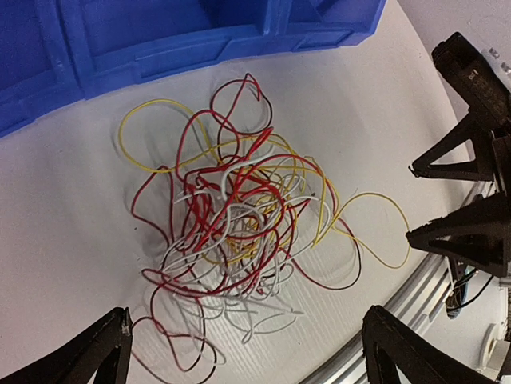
remaining TCP advance to the three-part blue bin at (68, 51) in centimeters? Roughly is fine.
8
Tell me whether the three-part blue bin at (68, 51) is left or right of the end effector.
left
